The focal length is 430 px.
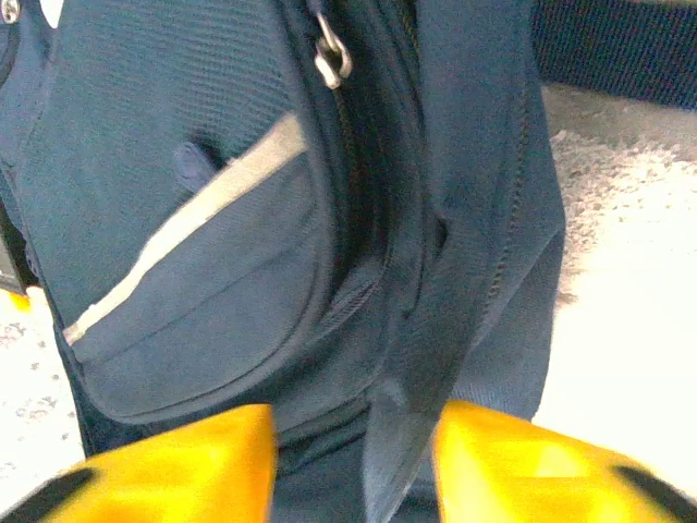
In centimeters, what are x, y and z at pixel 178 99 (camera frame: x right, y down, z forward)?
(-6.0, -5.6, 14.7)

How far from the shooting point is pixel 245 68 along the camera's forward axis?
0.410 ft

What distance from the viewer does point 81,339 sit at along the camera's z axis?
0.24m

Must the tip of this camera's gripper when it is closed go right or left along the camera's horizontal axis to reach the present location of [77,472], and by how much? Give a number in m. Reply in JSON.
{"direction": "left", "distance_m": 0.043}

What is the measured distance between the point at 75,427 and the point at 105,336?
1.747ft

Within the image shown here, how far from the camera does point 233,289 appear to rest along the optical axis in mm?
154

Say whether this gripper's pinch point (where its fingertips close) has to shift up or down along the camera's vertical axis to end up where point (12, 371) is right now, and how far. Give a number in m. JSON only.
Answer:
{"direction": "down", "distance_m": 0.112}

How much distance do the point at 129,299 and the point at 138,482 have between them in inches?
6.16

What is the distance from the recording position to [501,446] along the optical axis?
71mm

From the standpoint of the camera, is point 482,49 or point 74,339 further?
point 74,339

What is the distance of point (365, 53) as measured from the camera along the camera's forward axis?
0.364ft

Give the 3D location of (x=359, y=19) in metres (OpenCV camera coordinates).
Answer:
(0.003, -0.062, 0.107)

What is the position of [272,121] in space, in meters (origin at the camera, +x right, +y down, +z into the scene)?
(-0.023, -0.041, 0.125)

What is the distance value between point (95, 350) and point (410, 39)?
222 millimetres

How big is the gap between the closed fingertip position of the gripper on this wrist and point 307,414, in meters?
0.08

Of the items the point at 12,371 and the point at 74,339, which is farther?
the point at 12,371

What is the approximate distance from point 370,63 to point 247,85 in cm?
3.9

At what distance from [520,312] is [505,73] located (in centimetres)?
7.0

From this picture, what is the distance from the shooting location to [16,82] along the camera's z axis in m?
0.21

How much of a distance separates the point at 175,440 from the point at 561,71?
13.8 centimetres

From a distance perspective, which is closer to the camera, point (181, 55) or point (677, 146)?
point (677, 146)

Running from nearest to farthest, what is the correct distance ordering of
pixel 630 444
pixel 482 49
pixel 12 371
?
1. pixel 482 49
2. pixel 630 444
3. pixel 12 371

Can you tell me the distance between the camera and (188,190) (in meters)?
0.16

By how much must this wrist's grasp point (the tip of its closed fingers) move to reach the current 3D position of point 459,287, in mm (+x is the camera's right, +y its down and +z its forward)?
(25, -30, 7)

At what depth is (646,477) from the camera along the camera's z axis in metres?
0.06

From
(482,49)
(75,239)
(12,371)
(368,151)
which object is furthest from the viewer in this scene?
(12,371)

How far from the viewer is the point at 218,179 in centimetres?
14.4
